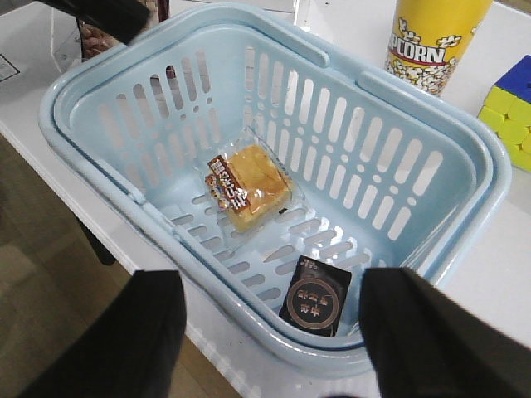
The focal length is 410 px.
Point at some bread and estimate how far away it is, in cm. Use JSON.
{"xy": [250, 186], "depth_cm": 42.5}
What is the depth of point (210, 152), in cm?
50.1
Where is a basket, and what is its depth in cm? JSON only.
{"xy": [84, 158], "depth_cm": 28.3}
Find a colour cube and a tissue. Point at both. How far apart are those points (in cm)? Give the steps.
Colour cube: pixel (508, 109), depth ≈ 47.9 cm
Tissue: pixel (315, 295), depth ≈ 38.1 cm
Gap across the image ≈ 30.4 cm
Depth gap = 47.9 - 38.1 = 9.8 cm
Distance = sqrt(gap across the image^2 + depth gap^2) = sqrt(30.4^2 + 9.8^2) = 31.9 cm
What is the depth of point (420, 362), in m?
0.079
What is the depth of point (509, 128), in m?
0.493
